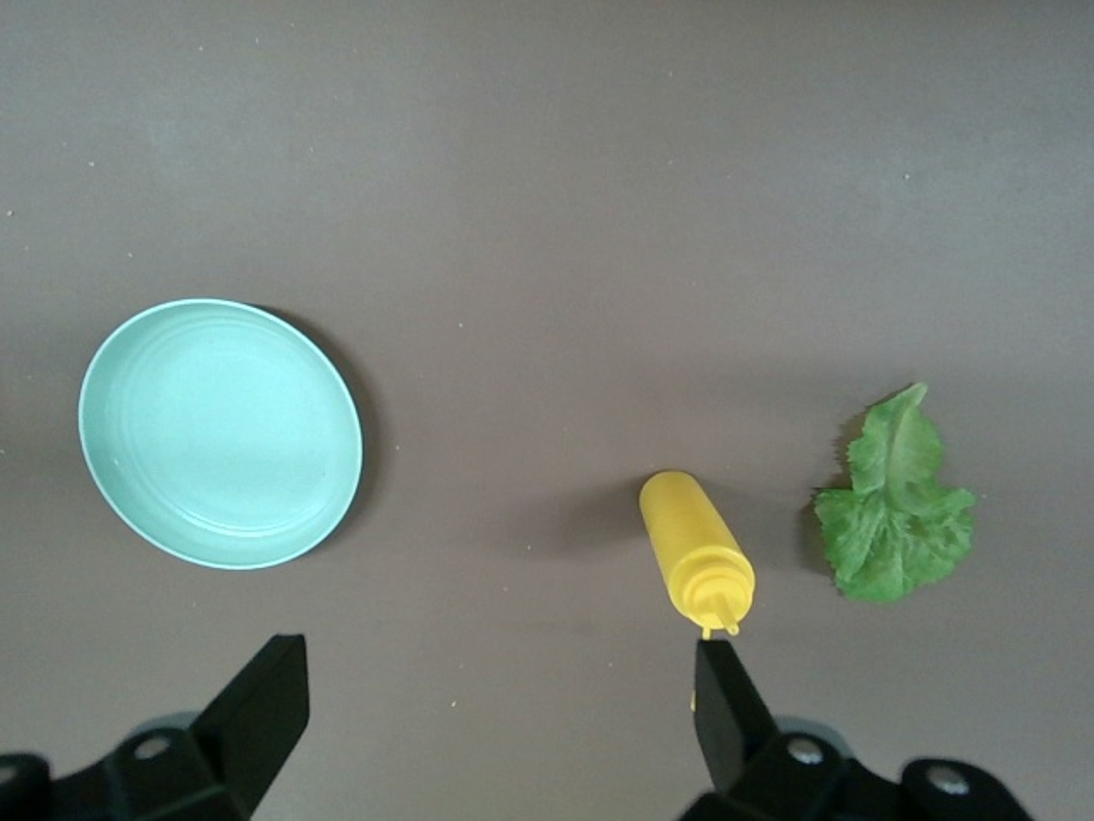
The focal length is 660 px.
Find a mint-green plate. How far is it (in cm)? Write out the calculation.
Location: (223, 428)
Opposite edges: (116, 329), (324, 537)
Apparent size = sqrt((324 - 116)^2 + (537 - 329)^2) = 294 px
Physical size: about 19.9 cm
Depth = focal length * physical size / apparent size = 660 * 19.9 / 294 = 44.7 cm
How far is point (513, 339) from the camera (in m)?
0.467
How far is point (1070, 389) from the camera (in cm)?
47.3
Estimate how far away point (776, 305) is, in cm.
45.9
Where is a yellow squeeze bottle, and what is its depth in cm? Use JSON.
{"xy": [708, 573], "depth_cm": 35.1}
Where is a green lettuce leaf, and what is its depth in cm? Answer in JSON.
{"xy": [898, 531], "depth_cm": 49.1}
